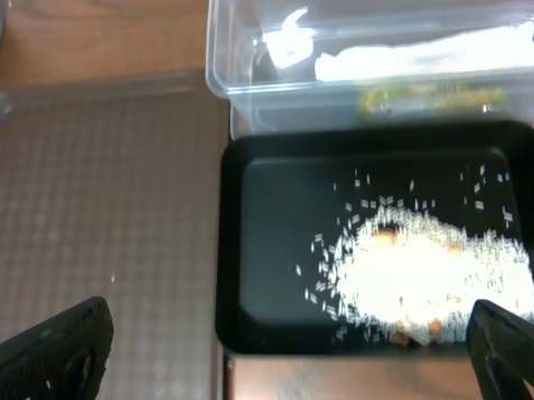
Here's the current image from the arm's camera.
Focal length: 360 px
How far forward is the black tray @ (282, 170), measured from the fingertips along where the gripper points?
About 0.261 m, forward only.
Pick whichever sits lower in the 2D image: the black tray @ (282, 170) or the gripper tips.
In the 2D image, the gripper tips appear lower than the black tray @ (282, 170).
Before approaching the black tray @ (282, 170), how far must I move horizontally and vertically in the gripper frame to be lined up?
It's 0.005 m to the left and 0.051 m down in the gripper's frame.
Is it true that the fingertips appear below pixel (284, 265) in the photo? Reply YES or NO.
YES.
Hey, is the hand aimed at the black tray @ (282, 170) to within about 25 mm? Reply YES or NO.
NO
